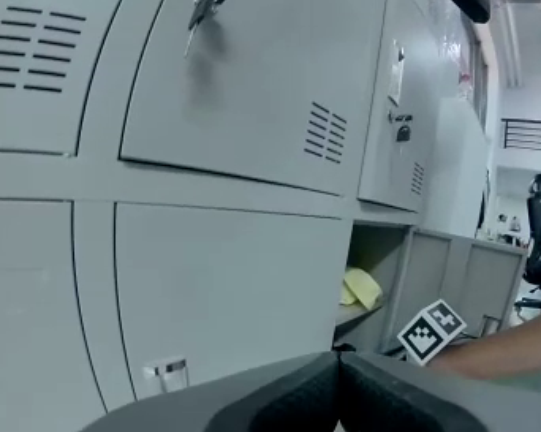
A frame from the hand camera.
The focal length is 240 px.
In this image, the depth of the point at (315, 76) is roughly 10.0 inches.
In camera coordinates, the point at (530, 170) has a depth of 147.1 inches.
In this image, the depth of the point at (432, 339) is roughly 9.7 inches.
